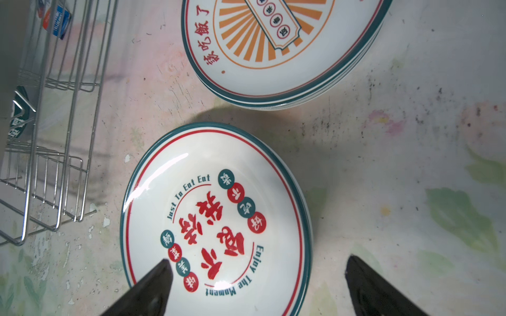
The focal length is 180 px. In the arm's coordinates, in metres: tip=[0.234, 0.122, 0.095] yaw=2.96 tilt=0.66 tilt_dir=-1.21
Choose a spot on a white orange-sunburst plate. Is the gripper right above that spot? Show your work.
White orange-sunburst plate: pixel (261, 76)
Where the gripper would land: (281, 235)
Offset right in the image ~ -0.013 m
Offset up in the image ~ 0.128 m
Image right, in the arm's axes = (cos(yaw), sin(yaw)) = (cos(2.96), sin(2.96)) = (-0.984, 0.181)
Image up, in the arm's axes = (-sin(yaw), cos(yaw)) = (-0.181, -0.984)
Move = offset right * image right + offset up * image up = -0.013 * (-0.984, 0.181) + 0.128 * (-0.181, -0.984) = (-0.010, -0.128) m
New position = tip + move = (0.234, 0.122) + (-0.010, -0.128) = (0.224, -0.006) m
Length of the move = sqrt((-0.010)**2 + (-0.128)**2) = 0.128 m
Lined up (within 0.02 m)? 0.128 >= 0.02, so no
